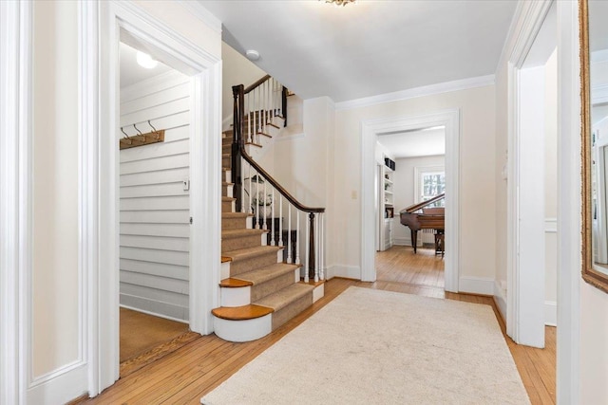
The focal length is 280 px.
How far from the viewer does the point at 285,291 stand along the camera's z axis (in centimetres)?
271

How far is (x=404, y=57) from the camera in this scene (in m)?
2.84

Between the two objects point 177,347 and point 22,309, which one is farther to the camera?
point 177,347

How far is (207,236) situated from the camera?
2205 mm

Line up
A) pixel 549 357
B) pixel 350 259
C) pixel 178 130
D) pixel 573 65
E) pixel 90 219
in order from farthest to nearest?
pixel 350 259 > pixel 178 130 > pixel 549 357 > pixel 90 219 > pixel 573 65

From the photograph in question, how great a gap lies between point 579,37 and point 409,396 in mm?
1741

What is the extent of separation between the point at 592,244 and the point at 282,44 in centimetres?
260

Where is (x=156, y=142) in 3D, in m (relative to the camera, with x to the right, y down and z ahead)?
(-1.45, -0.59, 2.78)

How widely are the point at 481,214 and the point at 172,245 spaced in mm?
3316

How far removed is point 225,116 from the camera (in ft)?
16.3

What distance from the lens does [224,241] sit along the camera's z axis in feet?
8.86

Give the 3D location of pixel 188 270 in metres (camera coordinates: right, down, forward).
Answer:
(-1.03, 0.61, 2.53)

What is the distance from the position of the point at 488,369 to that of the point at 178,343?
2090 mm

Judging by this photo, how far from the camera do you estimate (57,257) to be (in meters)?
1.42

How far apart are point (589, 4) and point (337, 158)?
321cm

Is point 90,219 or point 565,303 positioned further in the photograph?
point 90,219

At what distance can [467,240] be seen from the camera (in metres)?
3.31

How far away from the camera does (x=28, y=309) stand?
1289 mm

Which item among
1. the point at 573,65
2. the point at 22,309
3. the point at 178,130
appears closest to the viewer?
the point at 573,65

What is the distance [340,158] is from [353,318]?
2.28 metres

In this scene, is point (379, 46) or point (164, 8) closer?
point (164, 8)

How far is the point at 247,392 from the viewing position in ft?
4.99

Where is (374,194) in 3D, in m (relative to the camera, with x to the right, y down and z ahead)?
(0.98, -0.11, 3.92)
